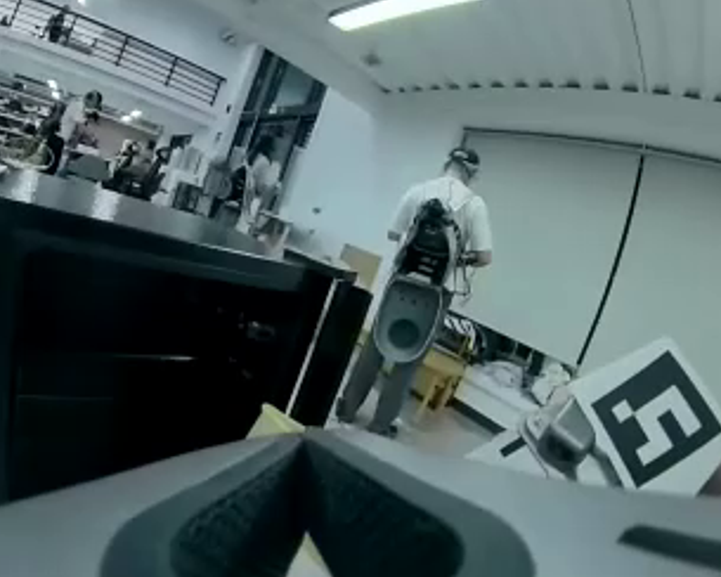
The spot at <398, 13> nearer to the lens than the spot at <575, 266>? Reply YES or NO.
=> YES
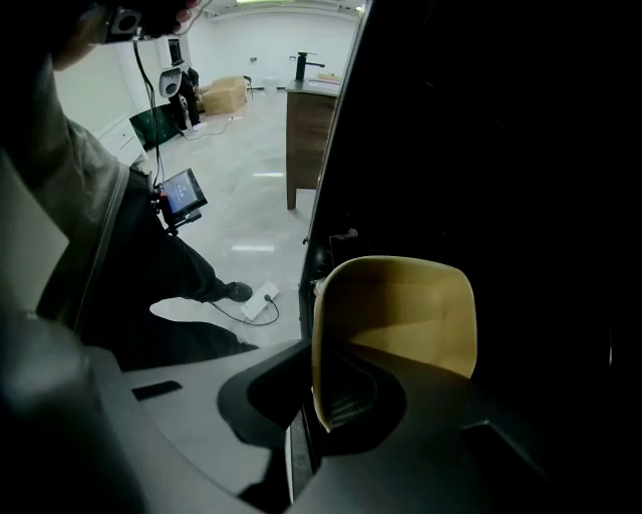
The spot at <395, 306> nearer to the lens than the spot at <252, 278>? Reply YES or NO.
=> YES
